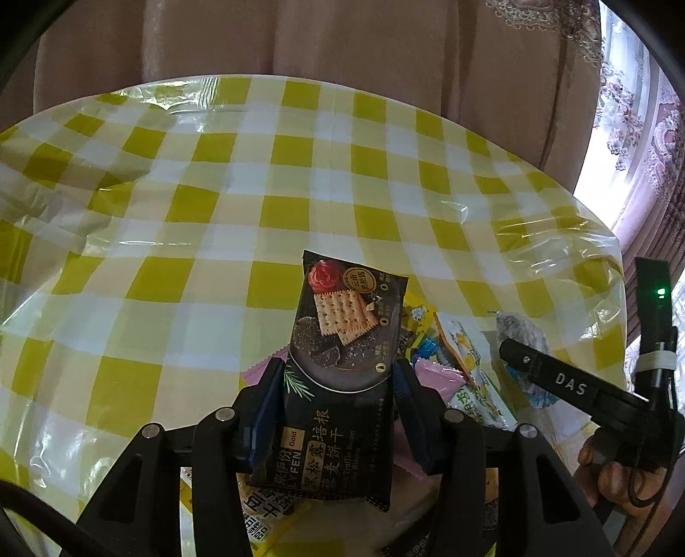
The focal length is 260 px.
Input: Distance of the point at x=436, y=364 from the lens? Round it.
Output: It's about 0.16 m away.
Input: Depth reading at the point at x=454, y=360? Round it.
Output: 0.16 m, roughly.
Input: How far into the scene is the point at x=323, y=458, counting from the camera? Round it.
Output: Estimated at 0.09 m.
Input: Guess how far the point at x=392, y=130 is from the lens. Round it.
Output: The point at x=392, y=130 sits about 0.36 m away.
